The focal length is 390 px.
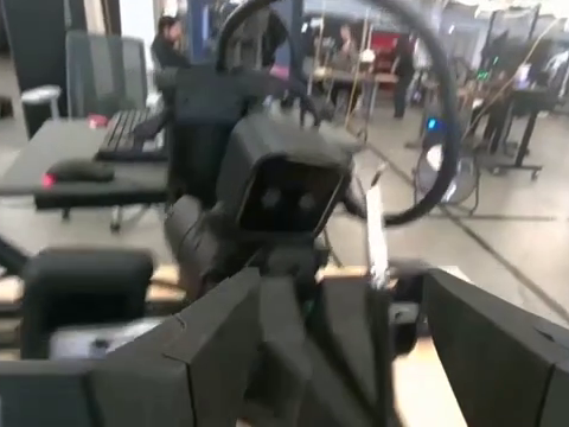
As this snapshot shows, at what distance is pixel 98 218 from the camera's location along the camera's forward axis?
2.603 m

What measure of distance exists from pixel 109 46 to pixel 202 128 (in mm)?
2720

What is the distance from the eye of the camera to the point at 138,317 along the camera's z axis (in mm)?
159

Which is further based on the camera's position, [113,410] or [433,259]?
[433,259]

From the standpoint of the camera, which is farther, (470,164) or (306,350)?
(470,164)

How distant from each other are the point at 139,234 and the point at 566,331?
2580mm

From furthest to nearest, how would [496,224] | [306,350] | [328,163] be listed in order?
[496,224]
[328,163]
[306,350]

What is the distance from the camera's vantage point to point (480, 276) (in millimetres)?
2255

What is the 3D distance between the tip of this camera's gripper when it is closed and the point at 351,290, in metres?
0.050

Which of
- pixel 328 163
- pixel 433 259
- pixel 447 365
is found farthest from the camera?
pixel 433 259

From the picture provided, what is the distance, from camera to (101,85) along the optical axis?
8.299ft

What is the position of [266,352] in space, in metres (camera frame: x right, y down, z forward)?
(-0.006, 0.046, 0.126)

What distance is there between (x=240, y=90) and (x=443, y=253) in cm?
252.6

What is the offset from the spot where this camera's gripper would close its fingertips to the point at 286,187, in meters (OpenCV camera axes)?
(-0.016, -0.030, 0.059)

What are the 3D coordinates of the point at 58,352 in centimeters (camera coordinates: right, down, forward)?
(-8.3, 5.2, 14.6)

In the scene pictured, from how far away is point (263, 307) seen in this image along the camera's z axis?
0.451 feet

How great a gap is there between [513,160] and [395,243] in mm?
2446

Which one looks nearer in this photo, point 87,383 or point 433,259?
point 87,383

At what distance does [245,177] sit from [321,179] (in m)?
0.034

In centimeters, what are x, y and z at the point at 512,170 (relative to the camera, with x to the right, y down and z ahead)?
(257.9, -48.9, 418.5)

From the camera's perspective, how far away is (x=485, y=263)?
2388mm

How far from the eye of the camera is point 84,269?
0.148 metres

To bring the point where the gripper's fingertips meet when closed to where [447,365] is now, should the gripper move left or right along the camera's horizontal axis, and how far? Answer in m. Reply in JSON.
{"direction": "right", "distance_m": 0.022}

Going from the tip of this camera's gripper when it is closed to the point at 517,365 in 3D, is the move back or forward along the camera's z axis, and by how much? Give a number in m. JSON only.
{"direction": "back", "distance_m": 0.045}

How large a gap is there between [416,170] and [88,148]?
2.802 m

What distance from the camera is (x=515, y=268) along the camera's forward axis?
2.344 m

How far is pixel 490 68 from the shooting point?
4.061m
